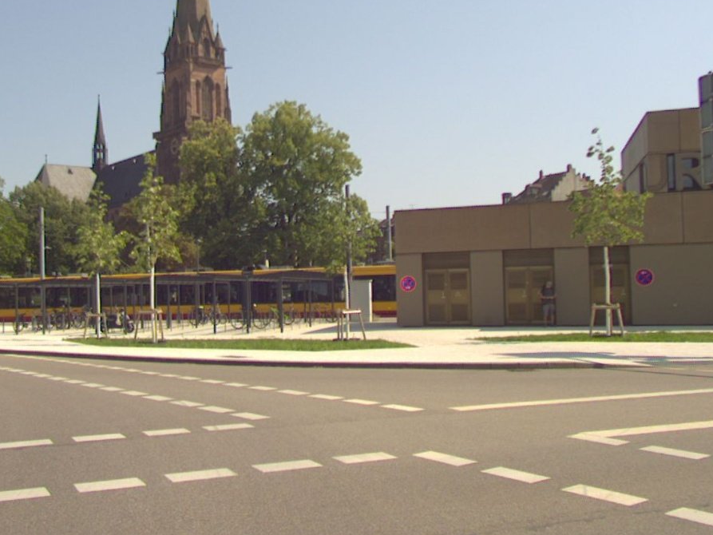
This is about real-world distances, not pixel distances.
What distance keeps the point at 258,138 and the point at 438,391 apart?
227 ft

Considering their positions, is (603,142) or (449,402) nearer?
(449,402)

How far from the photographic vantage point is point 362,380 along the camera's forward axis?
1225 cm

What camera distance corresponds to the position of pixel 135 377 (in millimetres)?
13030

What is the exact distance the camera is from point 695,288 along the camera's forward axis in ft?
98.5

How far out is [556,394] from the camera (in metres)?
10.7

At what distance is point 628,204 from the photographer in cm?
2450

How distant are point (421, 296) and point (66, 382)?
68.7 feet

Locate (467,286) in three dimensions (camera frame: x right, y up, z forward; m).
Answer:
(4.17, -0.71, 31.89)

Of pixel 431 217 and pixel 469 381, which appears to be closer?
pixel 469 381

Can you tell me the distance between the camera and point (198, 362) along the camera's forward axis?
16715mm

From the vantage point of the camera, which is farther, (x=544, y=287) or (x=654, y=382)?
(x=544, y=287)

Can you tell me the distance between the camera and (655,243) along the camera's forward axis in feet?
99.5

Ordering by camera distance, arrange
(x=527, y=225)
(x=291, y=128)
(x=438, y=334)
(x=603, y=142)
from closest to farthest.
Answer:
1. (x=603, y=142)
2. (x=438, y=334)
3. (x=527, y=225)
4. (x=291, y=128)

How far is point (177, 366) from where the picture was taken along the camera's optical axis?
1568 centimetres

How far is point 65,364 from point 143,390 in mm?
6120

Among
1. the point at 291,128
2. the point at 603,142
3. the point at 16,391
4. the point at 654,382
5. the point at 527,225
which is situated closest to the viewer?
the point at 16,391

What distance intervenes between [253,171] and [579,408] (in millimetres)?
71751

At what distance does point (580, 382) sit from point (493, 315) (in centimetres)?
1926

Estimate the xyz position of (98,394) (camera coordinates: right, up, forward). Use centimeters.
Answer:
(-349, -169, 1041)

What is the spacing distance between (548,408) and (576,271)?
73.2ft

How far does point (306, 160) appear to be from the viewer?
78557 millimetres

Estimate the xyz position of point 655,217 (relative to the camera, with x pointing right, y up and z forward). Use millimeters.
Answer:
(10415, 1729, 30344)
